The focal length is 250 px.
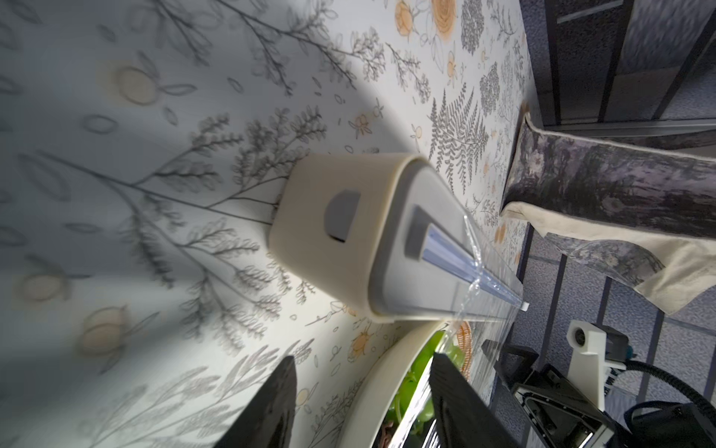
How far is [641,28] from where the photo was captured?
368 millimetres

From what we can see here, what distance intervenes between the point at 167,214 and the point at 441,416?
10.2 cm

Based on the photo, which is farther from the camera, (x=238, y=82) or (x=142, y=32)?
(x=238, y=82)

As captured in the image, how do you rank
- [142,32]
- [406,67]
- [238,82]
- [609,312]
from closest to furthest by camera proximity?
[142,32] < [238,82] < [406,67] < [609,312]

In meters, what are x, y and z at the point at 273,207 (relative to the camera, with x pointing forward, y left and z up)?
(0.109, 0.038, 0.006)

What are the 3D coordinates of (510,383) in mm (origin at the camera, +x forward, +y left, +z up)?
(355, -210, -212)

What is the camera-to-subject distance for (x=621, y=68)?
0.447 m

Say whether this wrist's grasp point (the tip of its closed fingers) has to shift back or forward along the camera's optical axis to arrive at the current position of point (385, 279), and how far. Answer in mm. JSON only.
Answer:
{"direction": "back", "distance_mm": 21}

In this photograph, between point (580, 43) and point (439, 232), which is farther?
point (580, 43)

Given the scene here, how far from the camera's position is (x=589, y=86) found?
511 millimetres

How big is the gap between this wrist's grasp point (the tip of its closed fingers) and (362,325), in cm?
8.1

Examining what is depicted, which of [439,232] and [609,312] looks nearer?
[439,232]

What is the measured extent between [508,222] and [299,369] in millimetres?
481

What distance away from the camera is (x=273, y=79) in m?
0.100

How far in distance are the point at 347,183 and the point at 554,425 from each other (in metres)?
0.386

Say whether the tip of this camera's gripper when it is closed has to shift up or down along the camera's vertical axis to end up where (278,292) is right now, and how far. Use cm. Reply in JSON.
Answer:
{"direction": "up", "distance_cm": 2.0}

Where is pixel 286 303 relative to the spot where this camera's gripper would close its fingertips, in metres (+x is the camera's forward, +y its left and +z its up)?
(0.028, 0.037, 0.014)

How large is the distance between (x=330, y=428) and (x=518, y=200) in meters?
0.414

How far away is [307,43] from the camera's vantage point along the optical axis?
0.354 ft

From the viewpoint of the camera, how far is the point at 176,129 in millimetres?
79

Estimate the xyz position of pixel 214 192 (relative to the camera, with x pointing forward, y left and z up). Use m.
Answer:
(0.090, 0.053, 0.010)

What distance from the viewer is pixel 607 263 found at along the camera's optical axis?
46.9 cm

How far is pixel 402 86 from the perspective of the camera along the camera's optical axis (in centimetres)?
16.4

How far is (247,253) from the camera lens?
104 millimetres

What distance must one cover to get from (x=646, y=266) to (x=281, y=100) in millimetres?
593

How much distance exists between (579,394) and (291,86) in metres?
0.423

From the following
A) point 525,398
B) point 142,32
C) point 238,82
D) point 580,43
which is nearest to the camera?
point 142,32
